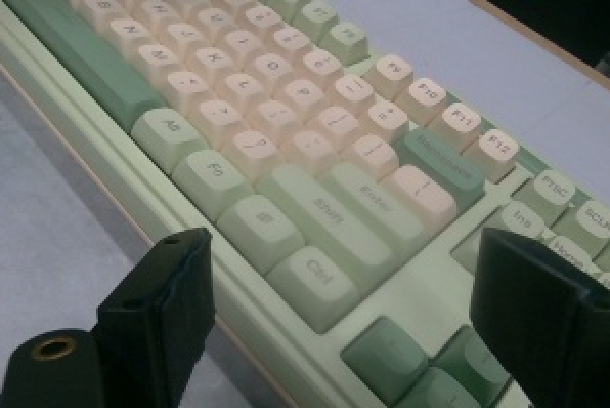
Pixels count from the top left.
Horizontal move in the image needed to bring the Ctrl key to the arrow keys: right.
For the Ctrl key versus the arrow keys in the camera frame, the vertical direction is up.
